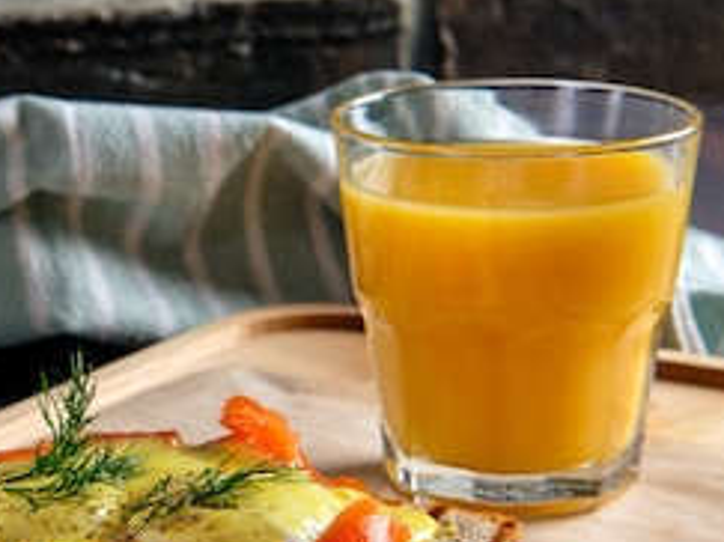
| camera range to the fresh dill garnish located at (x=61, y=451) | 757 millimeters. |
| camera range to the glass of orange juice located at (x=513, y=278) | 824 millimeters. |
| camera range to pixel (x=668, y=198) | 830 millimeters. |
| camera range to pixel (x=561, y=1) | 1256 millimeters. |
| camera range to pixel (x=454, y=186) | 823 millimeters. |
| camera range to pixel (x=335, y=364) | 947 millimeters. |
